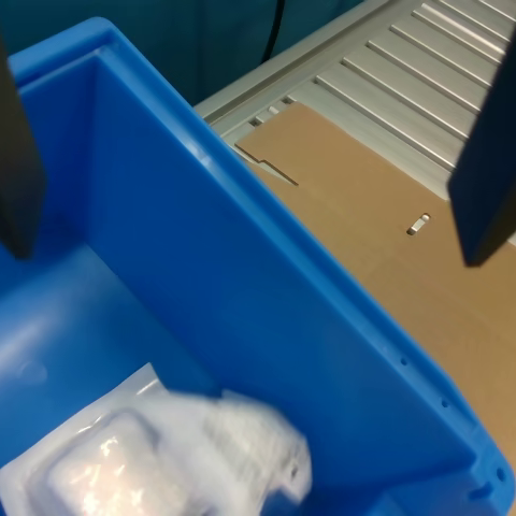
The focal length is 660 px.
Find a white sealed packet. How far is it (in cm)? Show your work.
Pixel: (231, 453)
Opposite edges: (195, 474), (270, 408)
Size in the image = √((270 − 195)² + (474 − 408)²) = 100 px
Physical size ≈ 4.3 cm
Depth = focal length × physical size ÷ size in the image = 660 × 4.3 ÷ 100 = 28.4 cm
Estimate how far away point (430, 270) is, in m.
0.431
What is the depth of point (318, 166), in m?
0.472
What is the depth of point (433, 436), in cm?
24.0
